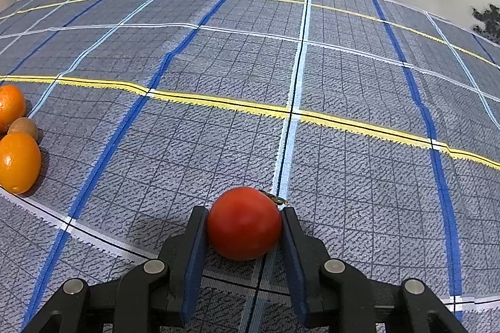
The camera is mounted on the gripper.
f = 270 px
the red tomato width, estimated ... 29mm
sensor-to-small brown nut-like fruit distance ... 143mm
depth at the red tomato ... 100mm
